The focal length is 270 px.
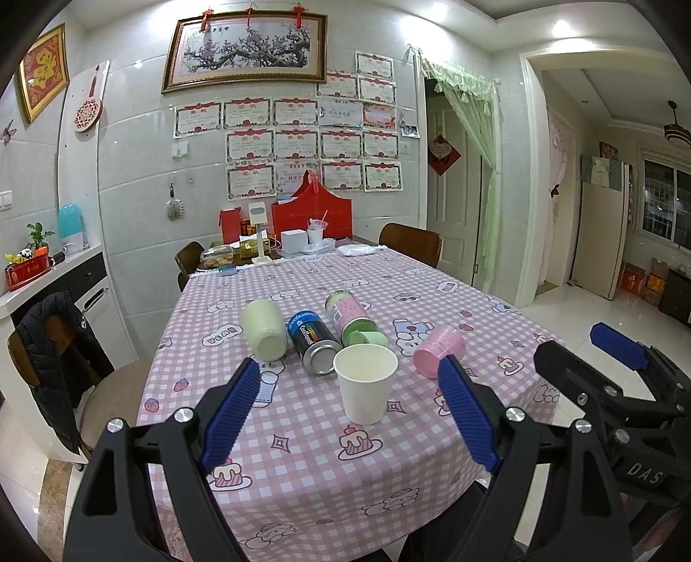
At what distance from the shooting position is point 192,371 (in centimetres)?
38.9

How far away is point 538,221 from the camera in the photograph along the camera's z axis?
1.86 metres

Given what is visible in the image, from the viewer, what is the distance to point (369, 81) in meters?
1.32

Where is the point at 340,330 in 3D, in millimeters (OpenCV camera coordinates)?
(-13, 70, 447)

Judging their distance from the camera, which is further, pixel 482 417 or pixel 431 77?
pixel 431 77

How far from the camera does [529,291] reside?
6.987 feet

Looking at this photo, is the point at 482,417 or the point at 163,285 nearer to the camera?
the point at 482,417

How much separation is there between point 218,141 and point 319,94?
2.124 ft

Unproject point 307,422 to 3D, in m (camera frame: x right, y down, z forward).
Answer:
(-0.052, 0.170, 0.310)

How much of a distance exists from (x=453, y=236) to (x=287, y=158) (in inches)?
71.54

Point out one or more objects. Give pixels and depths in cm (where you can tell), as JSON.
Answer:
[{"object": "table", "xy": [302, 467], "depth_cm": 24.4}, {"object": "dark jacket", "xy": [56, 359]}, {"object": "white paper cup", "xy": [366, 385], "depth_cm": 26.8}]

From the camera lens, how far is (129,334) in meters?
1.25

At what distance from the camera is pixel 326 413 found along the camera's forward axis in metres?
0.33

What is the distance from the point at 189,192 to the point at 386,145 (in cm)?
122.7

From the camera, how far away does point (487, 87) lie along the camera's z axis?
1616 mm

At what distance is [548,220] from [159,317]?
132.39 inches

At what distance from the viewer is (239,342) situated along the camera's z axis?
0.48 meters

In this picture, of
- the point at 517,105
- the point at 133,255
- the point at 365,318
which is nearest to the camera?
the point at 365,318
